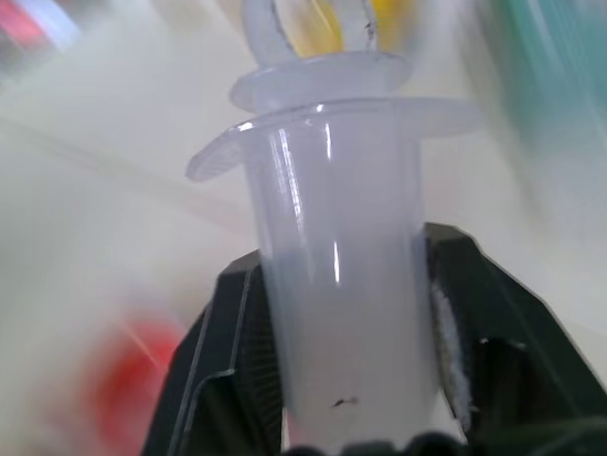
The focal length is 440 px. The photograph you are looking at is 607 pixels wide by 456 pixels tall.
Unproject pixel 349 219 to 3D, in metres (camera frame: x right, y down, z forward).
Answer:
(0.008, -0.002, 0.075)

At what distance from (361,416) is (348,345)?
14 millimetres

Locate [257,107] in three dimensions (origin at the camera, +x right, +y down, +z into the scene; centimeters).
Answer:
(-0.8, -2.2, 8.1)

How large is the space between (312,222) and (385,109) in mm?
23

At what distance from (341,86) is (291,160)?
16 millimetres

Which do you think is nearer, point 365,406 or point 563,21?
point 365,406

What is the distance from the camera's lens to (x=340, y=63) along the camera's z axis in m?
0.076

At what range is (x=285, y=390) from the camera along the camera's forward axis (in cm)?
8.1

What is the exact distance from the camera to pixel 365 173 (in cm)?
7.5

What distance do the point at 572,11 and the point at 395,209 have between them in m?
0.255

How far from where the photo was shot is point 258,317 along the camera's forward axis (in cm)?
7.6

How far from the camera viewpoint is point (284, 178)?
0.249 feet

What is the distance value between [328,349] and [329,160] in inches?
1.29

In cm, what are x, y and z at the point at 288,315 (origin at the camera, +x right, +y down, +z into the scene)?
(-0.3, 1.5, 7.8)

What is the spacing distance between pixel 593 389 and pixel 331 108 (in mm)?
58

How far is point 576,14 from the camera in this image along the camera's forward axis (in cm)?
25.1

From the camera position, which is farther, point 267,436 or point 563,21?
point 563,21

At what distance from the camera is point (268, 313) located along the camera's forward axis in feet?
0.266

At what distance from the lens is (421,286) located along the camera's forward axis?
0.080 m

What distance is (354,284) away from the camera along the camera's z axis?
0.075 m
